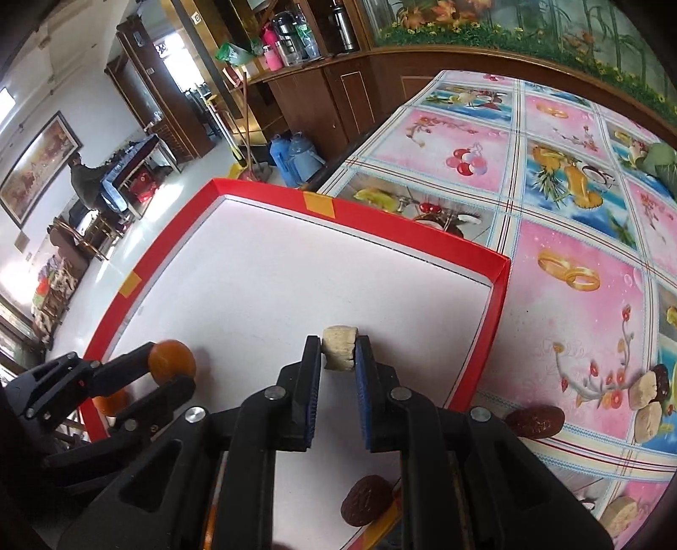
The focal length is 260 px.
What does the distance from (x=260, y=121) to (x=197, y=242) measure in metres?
1.86

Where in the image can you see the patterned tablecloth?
(571, 203)

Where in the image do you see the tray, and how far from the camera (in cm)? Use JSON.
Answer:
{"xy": [406, 231], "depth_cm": 14.3}

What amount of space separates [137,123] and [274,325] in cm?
513.3

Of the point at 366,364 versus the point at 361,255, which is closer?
the point at 366,364

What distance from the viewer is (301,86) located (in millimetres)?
1099

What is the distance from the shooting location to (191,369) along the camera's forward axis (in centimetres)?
13.0

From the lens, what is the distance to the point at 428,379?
11.6cm

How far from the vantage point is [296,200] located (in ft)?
0.60

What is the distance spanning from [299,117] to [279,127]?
1.771 feet

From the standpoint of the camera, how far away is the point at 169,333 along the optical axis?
17.2 centimetres

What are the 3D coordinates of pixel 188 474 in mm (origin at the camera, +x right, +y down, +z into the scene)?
(-36, 47, 42)

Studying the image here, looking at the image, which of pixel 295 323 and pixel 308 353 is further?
pixel 295 323

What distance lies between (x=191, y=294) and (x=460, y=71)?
555mm

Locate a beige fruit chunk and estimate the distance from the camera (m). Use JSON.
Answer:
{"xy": [339, 348], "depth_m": 0.122}

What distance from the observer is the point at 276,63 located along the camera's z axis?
1127 millimetres

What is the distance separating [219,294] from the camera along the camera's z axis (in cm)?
17.8

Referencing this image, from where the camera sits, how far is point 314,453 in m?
0.11

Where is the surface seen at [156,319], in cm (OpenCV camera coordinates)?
(-15.3, 3.5, 18.4)
